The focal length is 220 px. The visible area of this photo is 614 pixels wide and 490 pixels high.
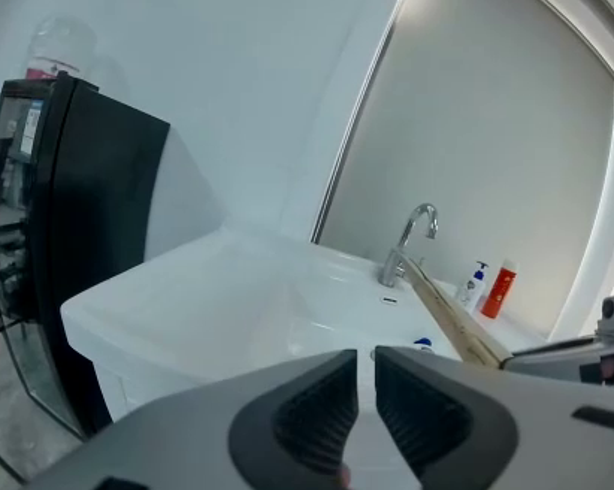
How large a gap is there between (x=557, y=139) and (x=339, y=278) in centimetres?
129.6

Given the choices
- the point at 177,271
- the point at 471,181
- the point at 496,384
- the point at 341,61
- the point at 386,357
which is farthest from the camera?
the point at 471,181

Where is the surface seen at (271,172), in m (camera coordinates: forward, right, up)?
(0.640, -0.107, 0.205)

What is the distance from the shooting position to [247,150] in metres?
0.634

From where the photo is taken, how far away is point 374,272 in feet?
2.152

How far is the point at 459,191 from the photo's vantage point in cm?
73.7

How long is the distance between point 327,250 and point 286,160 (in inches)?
11.30

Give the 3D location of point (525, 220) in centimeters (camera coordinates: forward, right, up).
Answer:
(72.9, 99.3, 11.1)

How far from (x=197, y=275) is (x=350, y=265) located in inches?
16.14

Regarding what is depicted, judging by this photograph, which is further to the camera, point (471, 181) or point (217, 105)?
point (471, 181)

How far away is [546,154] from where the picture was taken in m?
0.645

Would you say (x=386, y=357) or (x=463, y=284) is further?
(x=463, y=284)

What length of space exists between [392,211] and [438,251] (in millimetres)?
261

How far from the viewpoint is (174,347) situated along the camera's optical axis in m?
0.238

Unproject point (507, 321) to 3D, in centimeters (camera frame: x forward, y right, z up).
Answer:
(57.6, 68.8, -29.0)

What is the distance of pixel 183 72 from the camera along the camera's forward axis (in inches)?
23.68

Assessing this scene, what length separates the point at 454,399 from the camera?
52mm

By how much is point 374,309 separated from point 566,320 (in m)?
1.414

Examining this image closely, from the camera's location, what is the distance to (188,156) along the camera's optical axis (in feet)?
2.137

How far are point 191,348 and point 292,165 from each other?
1.708 feet

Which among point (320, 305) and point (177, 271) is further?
point (320, 305)

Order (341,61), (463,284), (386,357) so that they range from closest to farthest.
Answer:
(386,357) < (341,61) < (463,284)

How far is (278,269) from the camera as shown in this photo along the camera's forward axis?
0.569m
